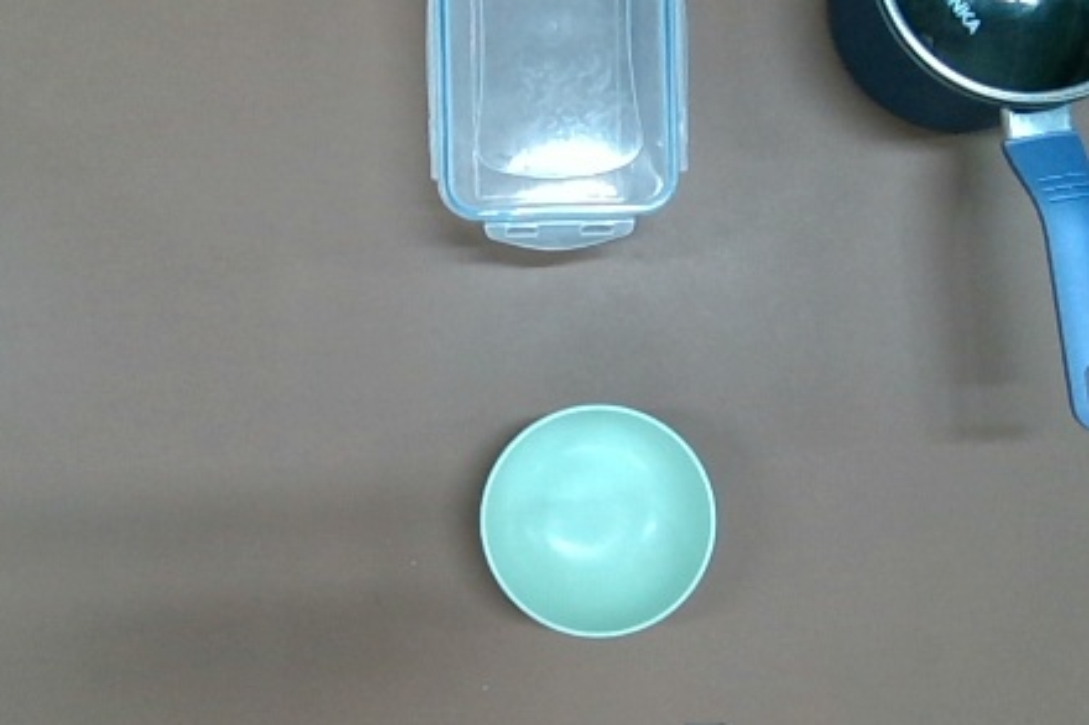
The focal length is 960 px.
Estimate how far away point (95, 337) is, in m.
0.602
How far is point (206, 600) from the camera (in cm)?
60.6
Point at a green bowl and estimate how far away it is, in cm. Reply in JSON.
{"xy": [597, 506], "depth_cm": 58.4}
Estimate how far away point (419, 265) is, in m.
0.595
